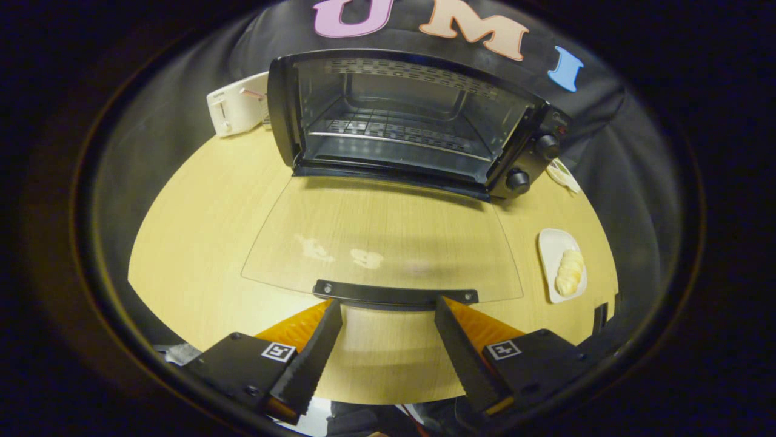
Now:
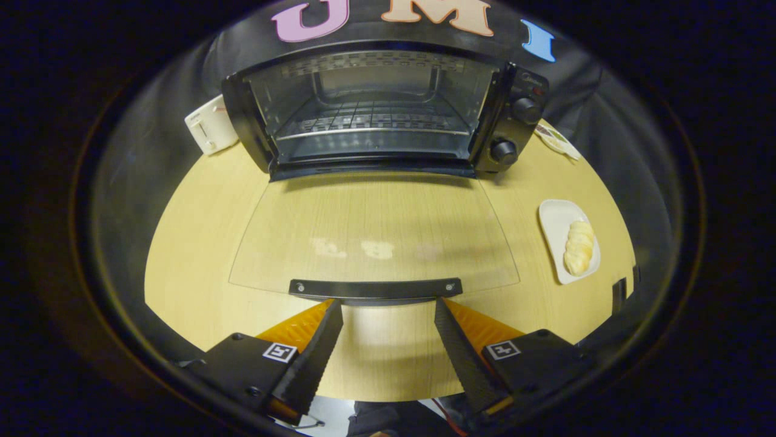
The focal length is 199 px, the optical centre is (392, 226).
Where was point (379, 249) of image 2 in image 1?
[399, 257]
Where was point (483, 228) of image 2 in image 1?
[490, 247]
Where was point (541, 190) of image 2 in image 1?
[542, 219]
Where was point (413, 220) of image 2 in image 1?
[430, 234]
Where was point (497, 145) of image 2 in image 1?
[513, 175]
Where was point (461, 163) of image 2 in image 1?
[477, 186]
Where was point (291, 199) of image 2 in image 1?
[312, 197]
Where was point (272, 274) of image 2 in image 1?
[284, 272]
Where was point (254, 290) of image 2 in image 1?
[261, 286]
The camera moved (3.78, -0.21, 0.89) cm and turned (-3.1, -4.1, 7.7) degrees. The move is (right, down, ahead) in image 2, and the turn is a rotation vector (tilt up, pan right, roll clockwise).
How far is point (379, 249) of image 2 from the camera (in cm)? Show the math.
Same point in image 1: (399, 257)
Lens distortion: small
With the camera's turn undone = (399, 257) rotated by (3.1, 4.1, -7.7) degrees = (417, 244)
Parallax in x = 417 − 379 = 38 px
Pixels from centre = 417 − 392 = 25 px
Depth = (focal length × move right − pixels from centre × move ahead) / parallax = (199 × 3.78 − 25 × 0.89) / 38 = (752.22 − 22.25) / 38 = 729.97 / 38 = 19.2 cm
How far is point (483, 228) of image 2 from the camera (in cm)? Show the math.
Same point in image 1: (490, 247)
Lens distortion: too large to triangulate
Depth ≈ 21.0 cm
